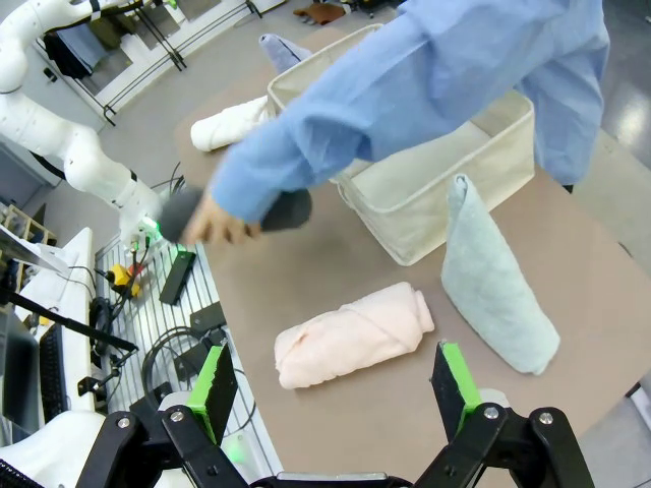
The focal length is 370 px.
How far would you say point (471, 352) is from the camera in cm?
45.5

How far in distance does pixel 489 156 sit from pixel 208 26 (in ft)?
14.402

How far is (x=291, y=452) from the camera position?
477 millimetres

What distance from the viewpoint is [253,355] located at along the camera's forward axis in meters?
0.576

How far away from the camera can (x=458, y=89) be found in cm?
34.3

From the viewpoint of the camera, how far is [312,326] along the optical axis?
0.480 m

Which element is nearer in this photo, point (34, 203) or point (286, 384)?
point (286, 384)

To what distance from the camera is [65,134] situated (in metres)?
0.723

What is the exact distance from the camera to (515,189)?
20.74 inches

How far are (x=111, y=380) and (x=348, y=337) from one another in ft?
2.524

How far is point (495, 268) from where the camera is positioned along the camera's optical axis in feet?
1.202

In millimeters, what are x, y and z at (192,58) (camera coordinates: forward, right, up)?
(3669, -1542, 2243)

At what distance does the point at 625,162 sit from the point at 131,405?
84.82 inches

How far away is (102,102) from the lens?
11.792ft

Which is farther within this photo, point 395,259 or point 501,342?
point 395,259

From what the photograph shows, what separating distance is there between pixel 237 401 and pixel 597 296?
681mm

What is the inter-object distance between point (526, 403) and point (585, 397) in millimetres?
84

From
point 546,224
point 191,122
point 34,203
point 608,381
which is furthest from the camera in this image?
point 34,203

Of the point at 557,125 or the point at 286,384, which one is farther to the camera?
the point at 557,125

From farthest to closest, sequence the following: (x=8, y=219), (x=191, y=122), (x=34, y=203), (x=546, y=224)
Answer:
(x=34, y=203) → (x=8, y=219) → (x=191, y=122) → (x=546, y=224)

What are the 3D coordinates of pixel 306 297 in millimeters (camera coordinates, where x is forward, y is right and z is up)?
(591, -31, -72)

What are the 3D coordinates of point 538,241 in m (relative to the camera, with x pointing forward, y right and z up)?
(0.484, 0.314, 0.016)

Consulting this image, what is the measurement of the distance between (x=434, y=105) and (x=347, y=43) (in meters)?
0.441
